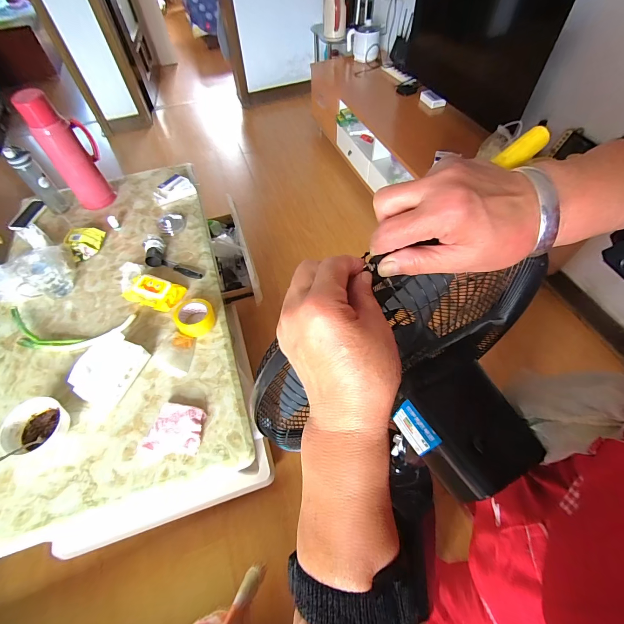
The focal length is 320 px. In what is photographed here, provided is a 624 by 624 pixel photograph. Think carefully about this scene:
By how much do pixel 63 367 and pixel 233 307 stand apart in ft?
1.99

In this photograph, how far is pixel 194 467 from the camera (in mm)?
724

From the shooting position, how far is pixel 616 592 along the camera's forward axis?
176 mm

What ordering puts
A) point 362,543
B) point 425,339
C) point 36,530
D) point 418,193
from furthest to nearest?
1. point 36,530
2. point 425,339
3. point 418,193
4. point 362,543

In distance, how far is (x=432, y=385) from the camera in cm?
36.7

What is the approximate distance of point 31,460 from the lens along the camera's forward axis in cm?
73.8

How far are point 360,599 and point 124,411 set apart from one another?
0.81 metres

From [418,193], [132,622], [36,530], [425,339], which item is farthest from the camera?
[132,622]

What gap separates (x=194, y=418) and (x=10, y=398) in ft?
1.68

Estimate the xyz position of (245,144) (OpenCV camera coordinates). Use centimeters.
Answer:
(-48.4, -122.2, 233.1)

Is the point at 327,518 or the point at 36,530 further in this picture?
the point at 36,530

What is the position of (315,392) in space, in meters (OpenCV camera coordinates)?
(0.003, 0.052, 0.205)

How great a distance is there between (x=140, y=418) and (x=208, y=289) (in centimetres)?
41.1

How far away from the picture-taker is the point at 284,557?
3.251 ft

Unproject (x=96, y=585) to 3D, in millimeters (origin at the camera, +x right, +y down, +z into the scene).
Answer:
(-664, 843, 984)

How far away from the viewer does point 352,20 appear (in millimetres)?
2119

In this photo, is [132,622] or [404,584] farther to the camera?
[132,622]

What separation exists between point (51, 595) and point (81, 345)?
0.78 meters

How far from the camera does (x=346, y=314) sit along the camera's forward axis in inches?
7.55

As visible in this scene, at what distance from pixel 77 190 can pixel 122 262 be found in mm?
412

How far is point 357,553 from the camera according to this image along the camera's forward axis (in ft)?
0.55

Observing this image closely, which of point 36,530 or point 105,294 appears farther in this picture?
point 105,294

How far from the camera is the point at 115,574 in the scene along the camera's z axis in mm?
1004
